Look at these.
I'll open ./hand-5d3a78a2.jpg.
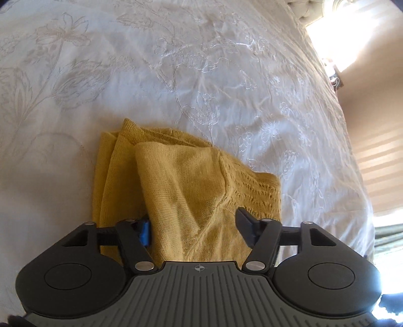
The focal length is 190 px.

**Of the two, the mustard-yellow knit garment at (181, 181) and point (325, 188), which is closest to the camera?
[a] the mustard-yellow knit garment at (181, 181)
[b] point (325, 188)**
[a] the mustard-yellow knit garment at (181, 181)

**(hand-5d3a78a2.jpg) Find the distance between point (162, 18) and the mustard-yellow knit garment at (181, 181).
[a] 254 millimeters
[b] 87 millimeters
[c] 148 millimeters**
[a] 254 millimeters

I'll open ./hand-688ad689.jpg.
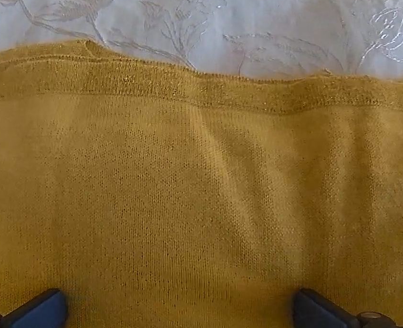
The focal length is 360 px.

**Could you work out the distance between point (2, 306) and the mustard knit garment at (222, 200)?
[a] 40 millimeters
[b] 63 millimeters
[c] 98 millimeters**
[c] 98 millimeters

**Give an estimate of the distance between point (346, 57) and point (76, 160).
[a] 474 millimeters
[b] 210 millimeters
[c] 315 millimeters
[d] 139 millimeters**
[d] 139 millimeters

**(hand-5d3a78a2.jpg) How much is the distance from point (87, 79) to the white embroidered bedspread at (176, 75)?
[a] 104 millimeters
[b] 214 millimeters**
[a] 104 millimeters

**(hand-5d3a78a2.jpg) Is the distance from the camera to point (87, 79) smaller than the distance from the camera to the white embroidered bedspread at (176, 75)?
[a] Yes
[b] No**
[a] Yes

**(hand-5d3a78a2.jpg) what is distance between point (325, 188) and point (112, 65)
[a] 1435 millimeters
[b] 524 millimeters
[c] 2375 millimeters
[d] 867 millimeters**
[b] 524 millimeters

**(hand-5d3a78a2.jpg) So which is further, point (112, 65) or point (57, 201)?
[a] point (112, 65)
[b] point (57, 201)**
[a] point (112, 65)

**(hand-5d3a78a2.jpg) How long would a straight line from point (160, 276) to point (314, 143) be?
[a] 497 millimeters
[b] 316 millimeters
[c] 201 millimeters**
[a] 497 millimeters

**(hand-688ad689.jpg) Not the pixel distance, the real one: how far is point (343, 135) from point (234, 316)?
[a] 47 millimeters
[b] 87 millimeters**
[b] 87 millimeters

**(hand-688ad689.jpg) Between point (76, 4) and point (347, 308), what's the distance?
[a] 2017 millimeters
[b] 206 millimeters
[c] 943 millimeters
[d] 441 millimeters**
[b] 206 millimeters

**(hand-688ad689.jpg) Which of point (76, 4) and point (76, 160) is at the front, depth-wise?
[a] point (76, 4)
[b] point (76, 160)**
[b] point (76, 160)

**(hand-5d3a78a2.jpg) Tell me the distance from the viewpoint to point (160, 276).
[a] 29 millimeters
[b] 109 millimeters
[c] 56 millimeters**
[c] 56 millimeters

